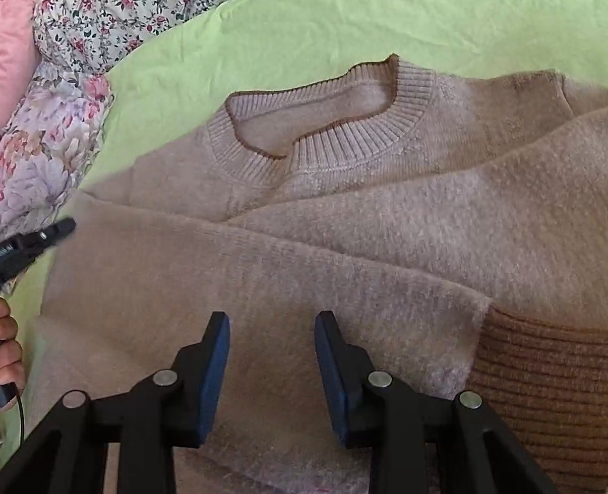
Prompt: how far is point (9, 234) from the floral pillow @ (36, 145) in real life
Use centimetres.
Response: approximately 17.4 centimetres

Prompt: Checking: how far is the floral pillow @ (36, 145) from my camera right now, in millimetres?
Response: approximately 393 millimetres

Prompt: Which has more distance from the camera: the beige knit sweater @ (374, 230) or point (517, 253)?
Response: the beige knit sweater @ (374, 230)

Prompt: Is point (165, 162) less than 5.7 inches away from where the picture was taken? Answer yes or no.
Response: no

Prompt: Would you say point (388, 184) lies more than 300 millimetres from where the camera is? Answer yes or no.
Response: no

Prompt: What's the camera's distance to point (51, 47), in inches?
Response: approximately 14.8 inches

